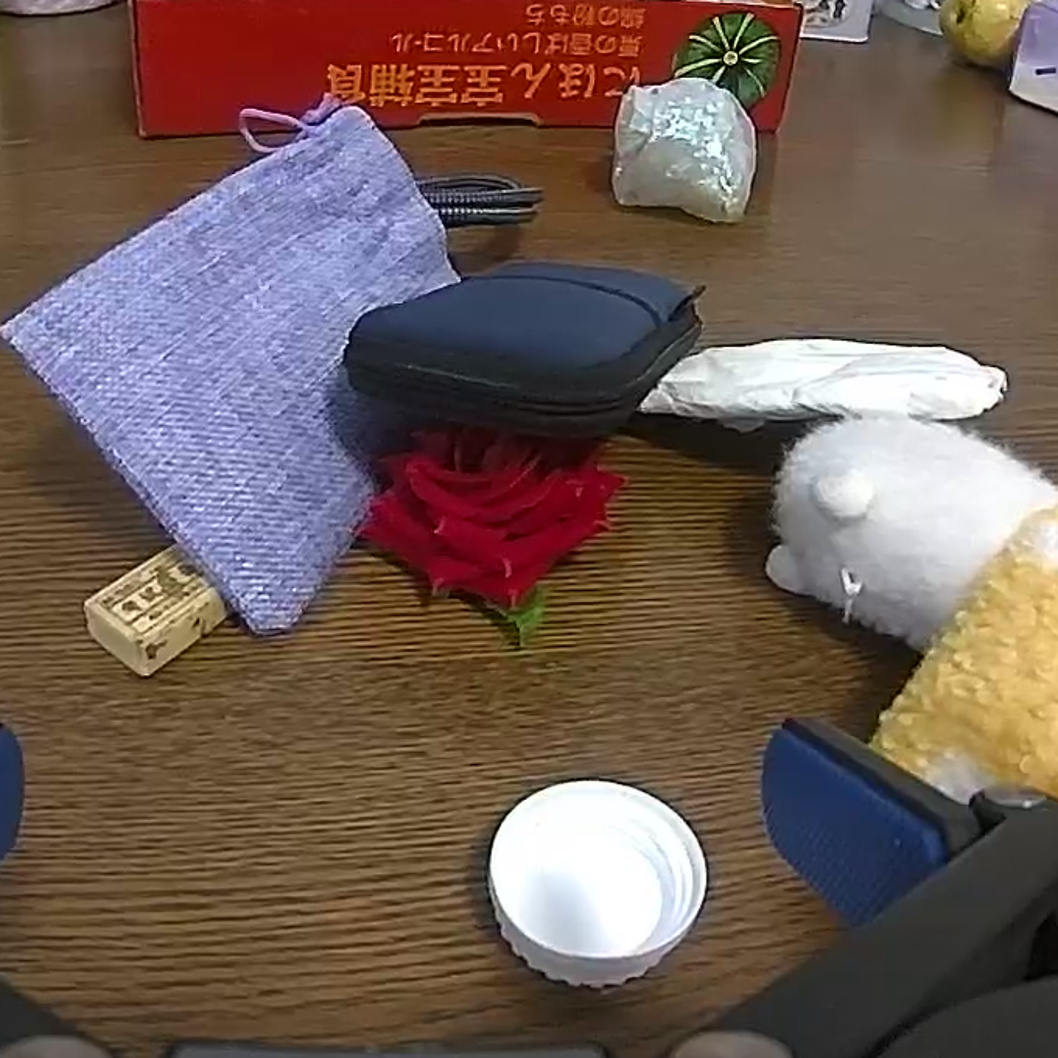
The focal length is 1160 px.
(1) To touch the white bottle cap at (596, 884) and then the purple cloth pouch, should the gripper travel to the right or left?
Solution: Left
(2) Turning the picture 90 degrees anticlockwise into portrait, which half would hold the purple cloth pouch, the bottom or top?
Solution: Bottom
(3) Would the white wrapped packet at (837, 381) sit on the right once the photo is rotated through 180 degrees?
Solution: No
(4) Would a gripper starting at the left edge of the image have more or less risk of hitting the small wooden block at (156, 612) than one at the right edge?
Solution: More
